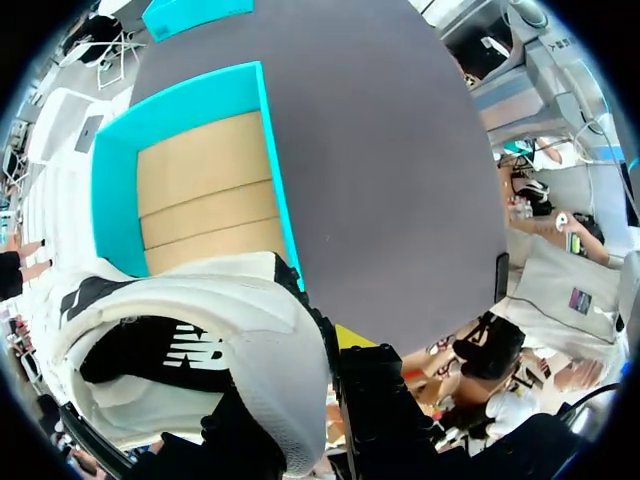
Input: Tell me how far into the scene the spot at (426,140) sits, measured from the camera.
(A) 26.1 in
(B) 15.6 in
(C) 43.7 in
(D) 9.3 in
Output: B
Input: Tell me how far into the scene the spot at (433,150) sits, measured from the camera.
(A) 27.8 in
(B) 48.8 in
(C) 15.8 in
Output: C
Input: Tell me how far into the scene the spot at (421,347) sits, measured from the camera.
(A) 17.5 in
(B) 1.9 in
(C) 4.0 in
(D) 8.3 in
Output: A
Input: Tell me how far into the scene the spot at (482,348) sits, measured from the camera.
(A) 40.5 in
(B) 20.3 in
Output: A
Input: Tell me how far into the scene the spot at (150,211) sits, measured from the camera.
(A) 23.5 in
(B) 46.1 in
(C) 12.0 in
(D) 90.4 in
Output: C
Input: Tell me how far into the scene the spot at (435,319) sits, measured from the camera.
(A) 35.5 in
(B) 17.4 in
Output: B
